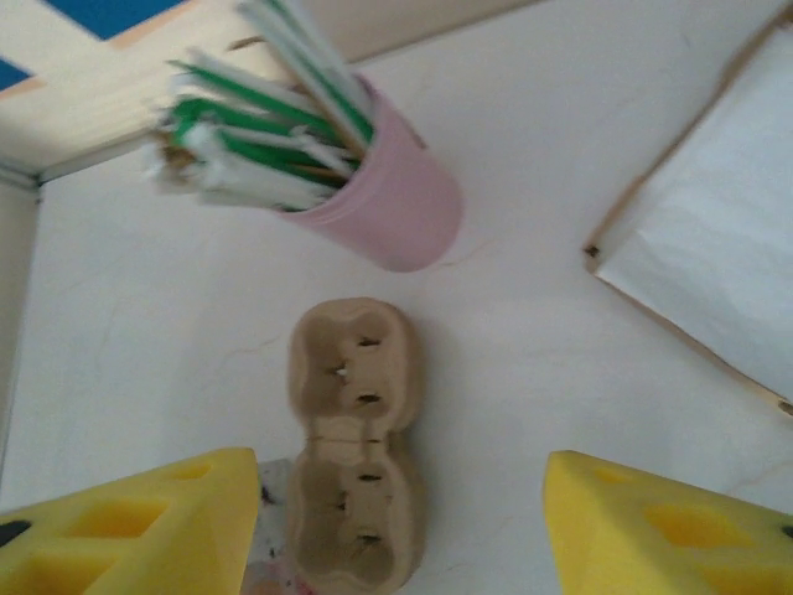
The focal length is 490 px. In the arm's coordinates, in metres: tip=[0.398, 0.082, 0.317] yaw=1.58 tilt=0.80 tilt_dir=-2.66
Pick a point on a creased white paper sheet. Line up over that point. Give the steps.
Creased white paper sheet: pixel (700, 251)
Spot straight below the gripper: (570, 425)
Gap right in the image: about 0.094 m
Gap up in the image: about 0.114 m
Image right, in the arm's axes = (cos(yaw), sin(yaw)) = (cos(1.58), sin(1.58)) = (-0.009, 1.000)
Image up, in the arm's axes = (-sin(yaw), cos(yaw)) = (-1.000, -0.009)
Move = gap right * image right + gap up * image up = 0.094 * (-0.009, 1.000) + 0.114 * (-1.000, -0.009) = (-0.115, 0.093) m
New position = tip + move = (0.398, 0.082) + (-0.115, 0.093) = (0.283, 0.175) m
Length of the move = sqrt((-0.115)^2 + 0.093^2) = 0.148 m
Lined up to begin with (within 0.02 m)? 0.148 >= 0.02, so no
